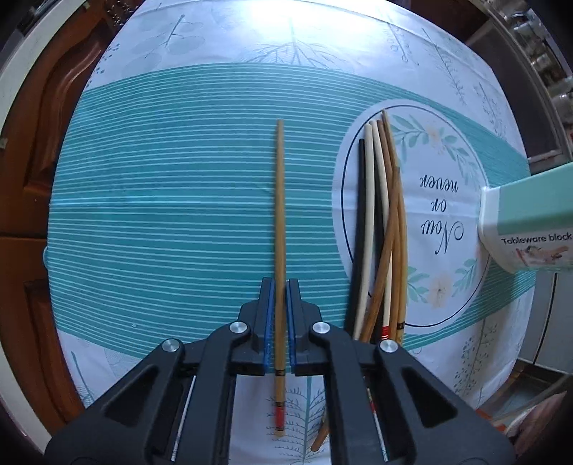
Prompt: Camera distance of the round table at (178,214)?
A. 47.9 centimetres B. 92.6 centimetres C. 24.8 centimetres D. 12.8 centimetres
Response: D

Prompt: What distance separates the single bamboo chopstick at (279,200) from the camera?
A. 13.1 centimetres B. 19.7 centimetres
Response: A

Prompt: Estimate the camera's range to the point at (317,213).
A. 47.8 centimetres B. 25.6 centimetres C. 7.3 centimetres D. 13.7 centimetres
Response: D

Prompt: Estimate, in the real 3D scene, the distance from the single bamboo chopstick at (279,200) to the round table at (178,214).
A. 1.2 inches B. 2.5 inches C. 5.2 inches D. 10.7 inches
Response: B

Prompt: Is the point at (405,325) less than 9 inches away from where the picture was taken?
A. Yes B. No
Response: A

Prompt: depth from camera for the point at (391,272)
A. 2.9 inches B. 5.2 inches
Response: B

